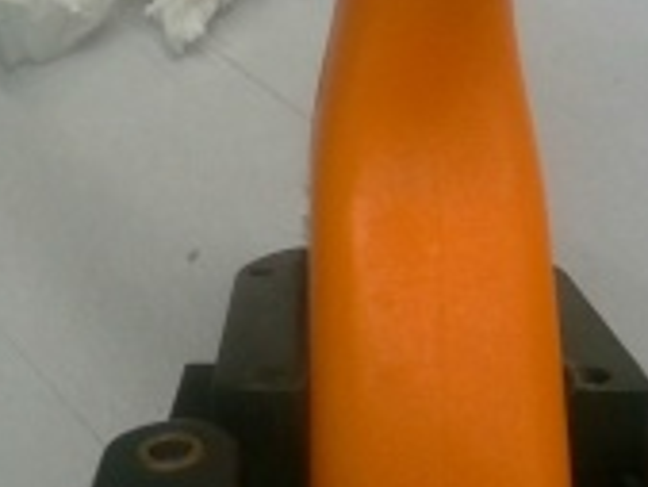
Determine the distance from the surface at <254, 431> to the surface at <47, 193>. No need to be exact.
=> 16 cm
Please report the distance between the lens and the surface at <5, 278>. No need to be exact.
=> 21 cm
Q: distance between the surface at <251, 412> and the surface at <550, 485>? No need to be exact.
=> 3 cm
